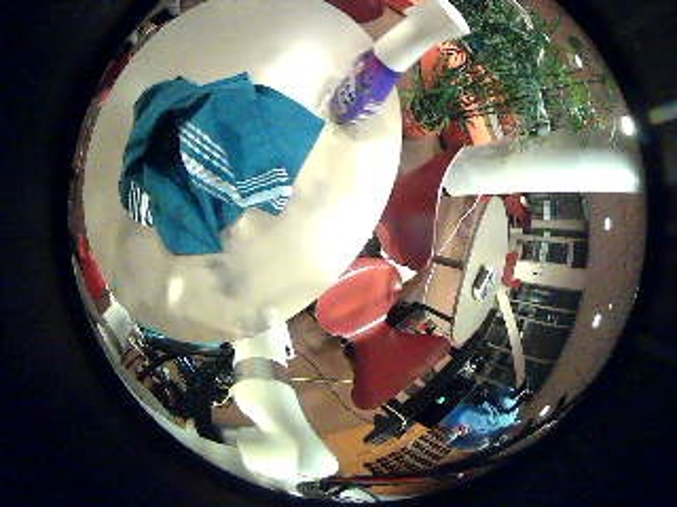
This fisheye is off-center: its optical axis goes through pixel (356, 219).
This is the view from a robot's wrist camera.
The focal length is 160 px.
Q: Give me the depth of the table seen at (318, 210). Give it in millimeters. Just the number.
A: 262
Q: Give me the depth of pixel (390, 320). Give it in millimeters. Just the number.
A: 1355
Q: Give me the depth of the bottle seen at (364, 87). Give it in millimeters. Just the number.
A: 181
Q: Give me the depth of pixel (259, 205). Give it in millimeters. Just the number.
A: 211
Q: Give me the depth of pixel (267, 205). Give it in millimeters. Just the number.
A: 211
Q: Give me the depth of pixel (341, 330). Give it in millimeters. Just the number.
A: 676
